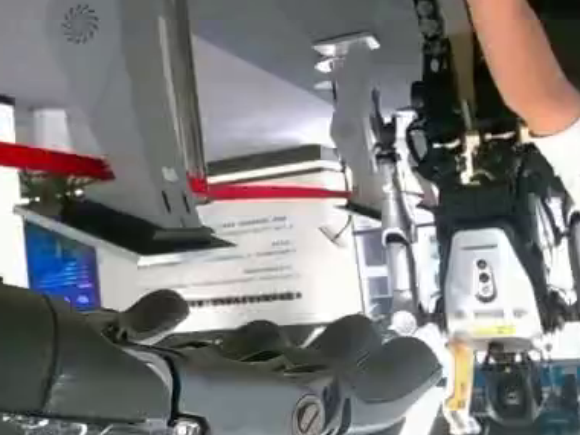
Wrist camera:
Input: Does the camera see the point at (122, 200) from a shorter distance than the point at (499, 257)? Answer in JSON.
Output: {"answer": true}
Input: Does the camera see the point at (434, 316) from a shorter distance than the point at (87, 22)? Answer in JSON.
Output: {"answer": false}
Input: From where this photo was taken, how far away is the point at (525, 182) in m? Answer in JSON.
Output: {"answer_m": 2.1}
Input: what's the real distance the point at (122, 200) to the point at (87, 22)
In m, please. Answer in JSON.
Output: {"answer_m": 0.4}
Input: Looking at this photo, what's the depth of the point at (447, 333) in m? Answer in JSON.
Output: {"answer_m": 2.1}
Input: depth from camera for the point at (531, 290)
In m, please. Answer in JSON.
Output: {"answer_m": 2.0}
